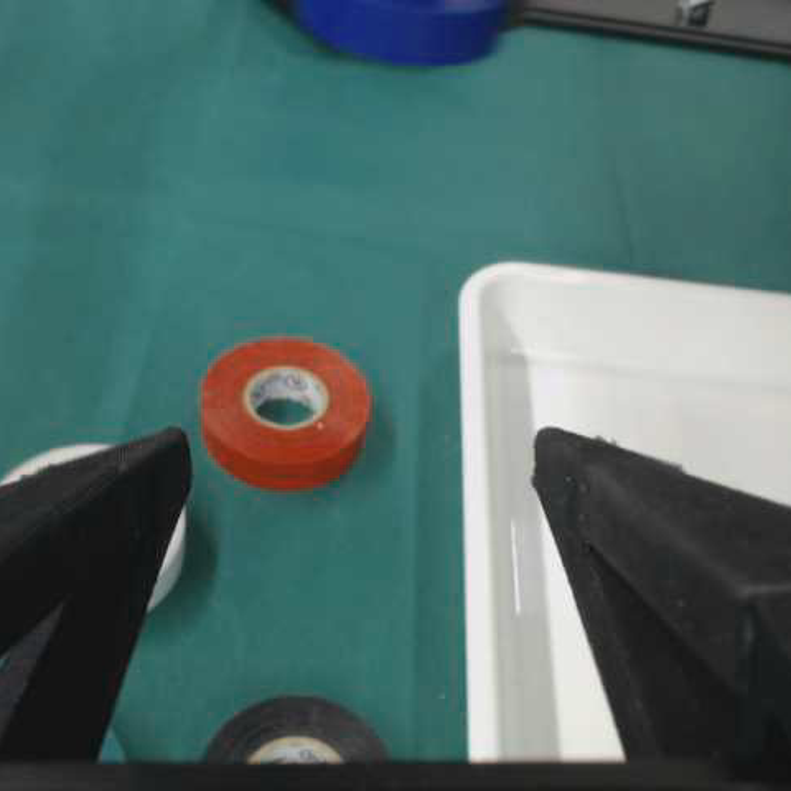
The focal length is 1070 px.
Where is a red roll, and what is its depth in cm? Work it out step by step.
Pixel: (269, 454)
Edges: (201, 413), (369, 413)
Span in the image = 369 - 201 = 168 px
Real span ~ 7.0 cm
Depth = focal length * real span / span in the image = 1070 * 7.0 / 168 = 44.6 cm
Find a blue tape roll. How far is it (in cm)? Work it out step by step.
Pixel: (397, 32)
Edges: (312, 32), (498, 32)
Span in the image = 498 - 312 = 186 px
Real span ~ 12.0 cm
Depth = focal length * real span / span in the image = 1070 * 12.0 / 186 = 69.0 cm
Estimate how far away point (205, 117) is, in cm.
61.2
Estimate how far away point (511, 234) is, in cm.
57.8
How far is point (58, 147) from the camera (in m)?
0.576
